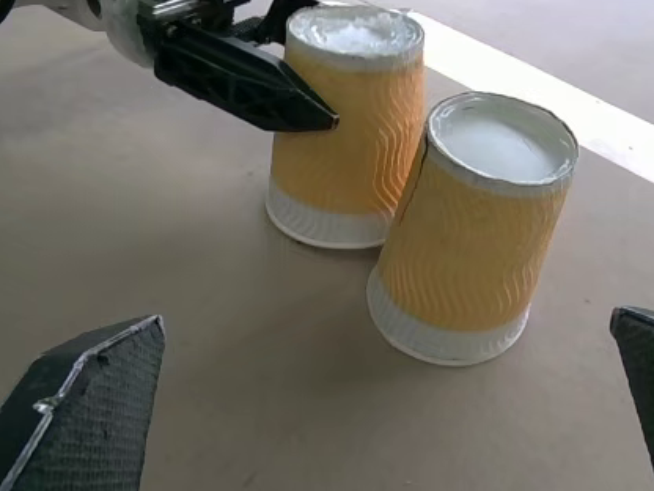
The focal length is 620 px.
point (316, 137) camera range	25 cm
point (233, 400) distance from viewpoint	22 cm
point (573, 84) depth	39 cm
estimated depth of point (176, 132)	33 cm
Distance (point (370, 57), point (176, 132))	13 cm
closer to camera (point (301, 147) vs point (513, 104))	point (513, 104)
real distance point (316, 137) to point (233, 400)	11 cm
